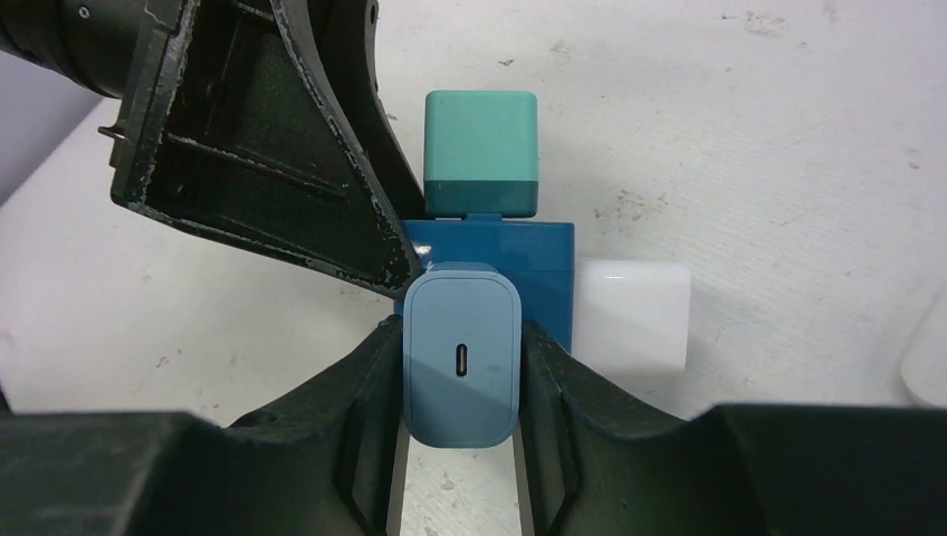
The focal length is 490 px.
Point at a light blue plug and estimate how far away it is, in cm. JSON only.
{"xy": [461, 302], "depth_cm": 11.2}
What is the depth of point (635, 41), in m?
0.312
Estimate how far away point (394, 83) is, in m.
0.378
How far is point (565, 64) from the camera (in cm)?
32.5
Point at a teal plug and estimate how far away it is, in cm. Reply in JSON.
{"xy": [481, 145], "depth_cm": 16.9}
